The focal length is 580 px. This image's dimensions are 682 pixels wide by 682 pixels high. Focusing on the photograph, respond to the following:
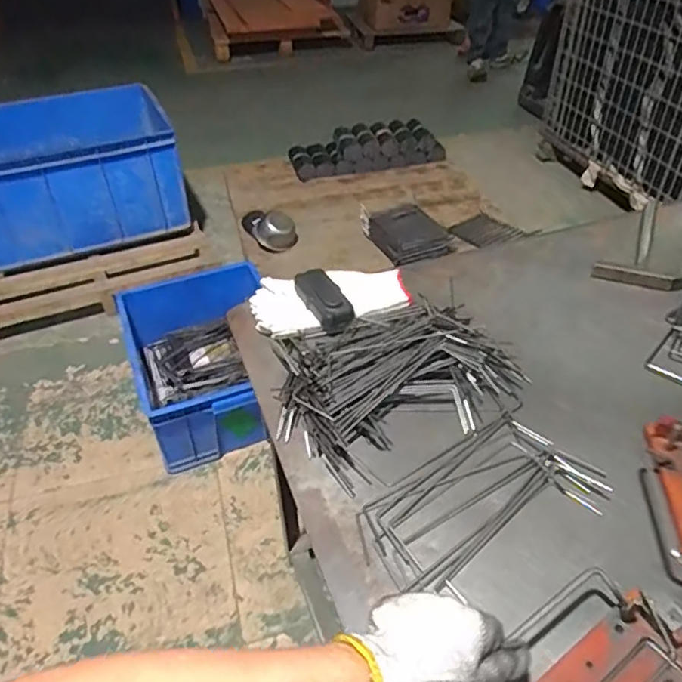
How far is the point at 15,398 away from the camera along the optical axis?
1710 mm

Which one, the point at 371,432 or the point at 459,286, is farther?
the point at 459,286

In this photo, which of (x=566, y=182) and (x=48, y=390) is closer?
(x=48, y=390)

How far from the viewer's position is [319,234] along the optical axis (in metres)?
2.05

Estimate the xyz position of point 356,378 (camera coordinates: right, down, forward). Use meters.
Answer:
(0.019, 0.044, 0.677)

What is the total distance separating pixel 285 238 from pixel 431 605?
1.70 meters

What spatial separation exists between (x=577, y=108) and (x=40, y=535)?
251.2 cm

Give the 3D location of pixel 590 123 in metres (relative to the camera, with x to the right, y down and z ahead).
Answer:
(1.041, -0.908, 2.435)

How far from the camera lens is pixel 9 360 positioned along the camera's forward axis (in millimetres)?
1855

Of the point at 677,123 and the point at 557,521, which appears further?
the point at 677,123

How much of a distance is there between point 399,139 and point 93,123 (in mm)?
1191

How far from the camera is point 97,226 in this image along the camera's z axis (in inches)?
78.56

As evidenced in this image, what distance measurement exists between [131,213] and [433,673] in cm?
189.8

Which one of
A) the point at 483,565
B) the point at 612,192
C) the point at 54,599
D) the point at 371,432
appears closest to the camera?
the point at 483,565

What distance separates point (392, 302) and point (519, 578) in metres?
0.41

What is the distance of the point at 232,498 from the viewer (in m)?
1.44

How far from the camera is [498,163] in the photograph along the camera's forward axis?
273.9cm

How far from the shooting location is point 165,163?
1.97 metres

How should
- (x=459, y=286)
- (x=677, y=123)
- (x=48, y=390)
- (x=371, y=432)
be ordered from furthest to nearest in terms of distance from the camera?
(x=677, y=123) > (x=48, y=390) > (x=459, y=286) > (x=371, y=432)

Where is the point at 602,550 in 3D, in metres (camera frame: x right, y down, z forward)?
(0.244, 0.196, 0.544)

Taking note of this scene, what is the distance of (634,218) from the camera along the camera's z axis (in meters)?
1.01

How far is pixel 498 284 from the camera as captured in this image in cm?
87.9

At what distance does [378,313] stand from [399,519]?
30.6cm
